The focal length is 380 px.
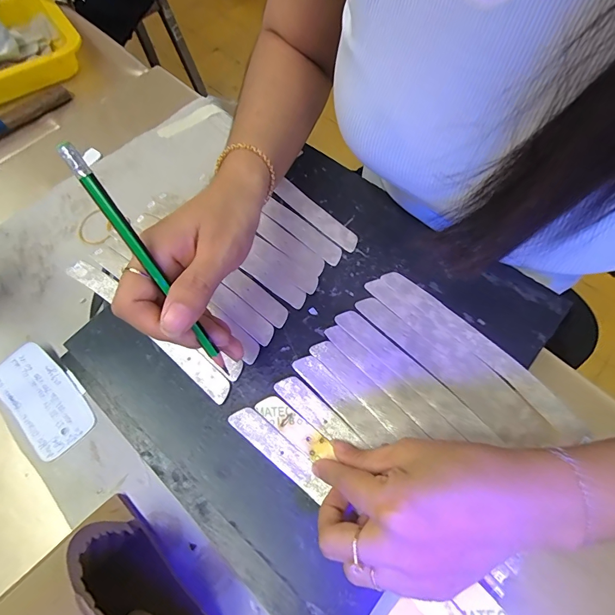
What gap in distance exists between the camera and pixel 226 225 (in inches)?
8.85

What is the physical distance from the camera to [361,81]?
0.25 m

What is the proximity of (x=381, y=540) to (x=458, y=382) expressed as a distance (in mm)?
140

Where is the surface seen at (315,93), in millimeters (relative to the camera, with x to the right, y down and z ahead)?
(7, -198, 357)

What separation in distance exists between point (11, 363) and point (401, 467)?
1.152 ft

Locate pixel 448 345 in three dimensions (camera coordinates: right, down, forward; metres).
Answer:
(0.113, 0.030, 0.308)

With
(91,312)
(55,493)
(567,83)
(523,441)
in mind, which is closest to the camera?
(567,83)

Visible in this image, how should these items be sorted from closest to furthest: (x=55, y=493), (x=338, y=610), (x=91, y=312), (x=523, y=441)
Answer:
(x=338, y=610) → (x=523, y=441) → (x=55, y=493) → (x=91, y=312)

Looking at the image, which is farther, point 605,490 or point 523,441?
point 523,441

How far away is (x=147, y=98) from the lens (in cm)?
52.4

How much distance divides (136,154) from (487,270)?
1.400 feet

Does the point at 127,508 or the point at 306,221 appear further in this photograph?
the point at 306,221

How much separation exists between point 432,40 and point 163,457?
0.33 m

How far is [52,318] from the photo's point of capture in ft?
1.24

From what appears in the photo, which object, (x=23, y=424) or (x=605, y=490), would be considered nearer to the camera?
(x=605, y=490)

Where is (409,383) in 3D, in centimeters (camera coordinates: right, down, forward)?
(7.9, 5.9, 29.7)

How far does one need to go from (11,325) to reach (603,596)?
552 mm

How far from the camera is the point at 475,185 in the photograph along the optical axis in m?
0.23

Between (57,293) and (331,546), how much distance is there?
0.35m

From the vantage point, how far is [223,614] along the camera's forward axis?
276 millimetres

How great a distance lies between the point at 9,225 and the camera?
1.421 feet

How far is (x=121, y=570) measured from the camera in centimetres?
27.8

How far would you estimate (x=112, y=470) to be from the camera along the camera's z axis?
320 millimetres
